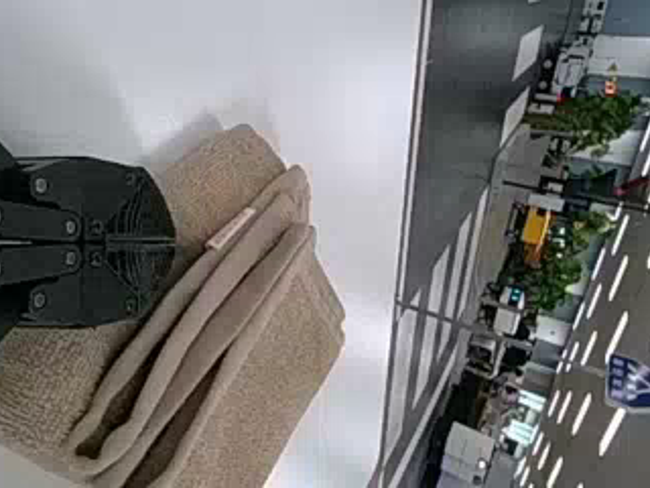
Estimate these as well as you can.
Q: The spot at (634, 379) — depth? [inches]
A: 112.6in
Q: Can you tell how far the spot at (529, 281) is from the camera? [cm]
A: 993.3cm
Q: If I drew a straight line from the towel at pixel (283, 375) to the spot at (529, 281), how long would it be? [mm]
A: 10738mm
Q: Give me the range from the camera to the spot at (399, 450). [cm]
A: 579.4cm
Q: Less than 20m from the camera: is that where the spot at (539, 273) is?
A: yes
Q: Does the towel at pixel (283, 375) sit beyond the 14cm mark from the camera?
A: yes
